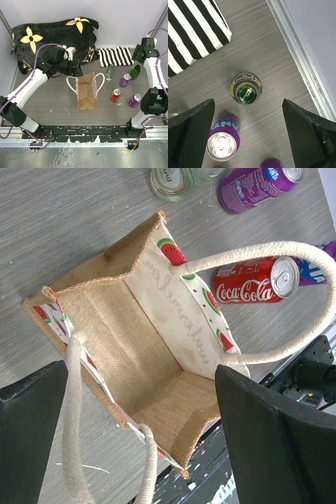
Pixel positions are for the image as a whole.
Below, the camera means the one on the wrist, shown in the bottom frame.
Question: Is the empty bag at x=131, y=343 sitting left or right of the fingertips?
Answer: left

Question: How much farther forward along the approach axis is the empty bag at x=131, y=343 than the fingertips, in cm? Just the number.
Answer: 16.0

